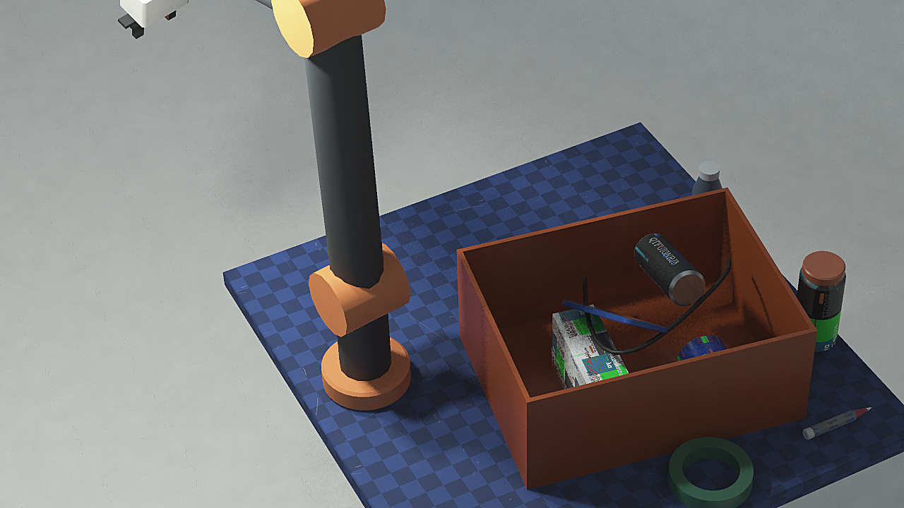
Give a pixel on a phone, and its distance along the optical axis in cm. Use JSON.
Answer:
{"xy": [615, 316], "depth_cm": 264.1}

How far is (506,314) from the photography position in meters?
2.876

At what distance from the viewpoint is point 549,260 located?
283.0 centimetres

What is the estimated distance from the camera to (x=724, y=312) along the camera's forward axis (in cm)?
290.5

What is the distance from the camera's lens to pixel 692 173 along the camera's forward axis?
14.735 feet

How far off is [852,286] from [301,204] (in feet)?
3.942

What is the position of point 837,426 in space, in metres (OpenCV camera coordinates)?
(0.521, 0.233, 2.733)

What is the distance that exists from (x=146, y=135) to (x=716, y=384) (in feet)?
7.511

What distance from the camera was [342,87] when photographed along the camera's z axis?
244.7 centimetres

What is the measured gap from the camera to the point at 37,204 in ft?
14.672

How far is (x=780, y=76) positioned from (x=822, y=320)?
2.020m

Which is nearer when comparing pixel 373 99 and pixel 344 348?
pixel 344 348

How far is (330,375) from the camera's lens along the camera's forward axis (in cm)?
279.0

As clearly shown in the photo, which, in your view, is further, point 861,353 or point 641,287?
point 861,353

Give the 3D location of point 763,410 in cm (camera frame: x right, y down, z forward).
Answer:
(41.8, 21.0, 271.6)

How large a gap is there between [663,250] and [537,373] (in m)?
0.251

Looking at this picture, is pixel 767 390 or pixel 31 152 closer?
pixel 767 390

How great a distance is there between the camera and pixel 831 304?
2.777 m
